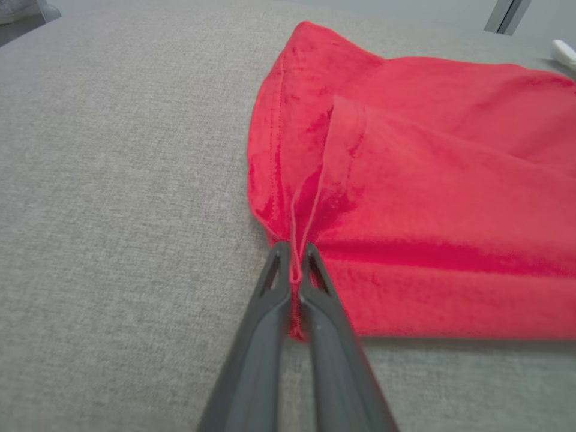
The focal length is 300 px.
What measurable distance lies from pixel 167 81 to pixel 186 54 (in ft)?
0.136

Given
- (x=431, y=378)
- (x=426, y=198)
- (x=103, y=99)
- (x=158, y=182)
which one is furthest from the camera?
(x=103, y=99)

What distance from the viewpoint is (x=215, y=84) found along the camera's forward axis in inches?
7.65

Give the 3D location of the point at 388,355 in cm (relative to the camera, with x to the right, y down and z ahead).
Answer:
(3.5, 4.9, 10.3)

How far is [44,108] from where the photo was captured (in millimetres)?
179

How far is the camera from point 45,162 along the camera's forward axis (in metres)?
0.151

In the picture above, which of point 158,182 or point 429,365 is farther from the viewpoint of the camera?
point 158,182

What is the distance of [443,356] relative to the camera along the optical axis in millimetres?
104

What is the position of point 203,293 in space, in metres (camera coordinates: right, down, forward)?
(-0.032, 0.030, 0.115)

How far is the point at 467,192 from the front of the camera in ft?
0.417

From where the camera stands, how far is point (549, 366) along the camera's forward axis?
0.338ft

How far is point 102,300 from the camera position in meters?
0.113

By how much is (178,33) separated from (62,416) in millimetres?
270

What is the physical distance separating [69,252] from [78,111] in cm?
10.0

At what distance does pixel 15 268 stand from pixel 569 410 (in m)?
0.215

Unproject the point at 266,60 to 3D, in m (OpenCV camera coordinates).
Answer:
(-0.016, -0.116, 0.218)

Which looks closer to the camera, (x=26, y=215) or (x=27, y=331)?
(x=27, y=331)

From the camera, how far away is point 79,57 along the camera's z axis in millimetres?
223

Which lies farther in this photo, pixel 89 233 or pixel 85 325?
pixel 89 233

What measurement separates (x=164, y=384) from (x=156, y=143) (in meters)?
0.115

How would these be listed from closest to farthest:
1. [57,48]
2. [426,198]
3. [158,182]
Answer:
1. [426,198]
2. [158,182]
3. [57,48]

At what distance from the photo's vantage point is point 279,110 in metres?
0.159

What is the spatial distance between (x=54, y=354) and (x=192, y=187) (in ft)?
0.265
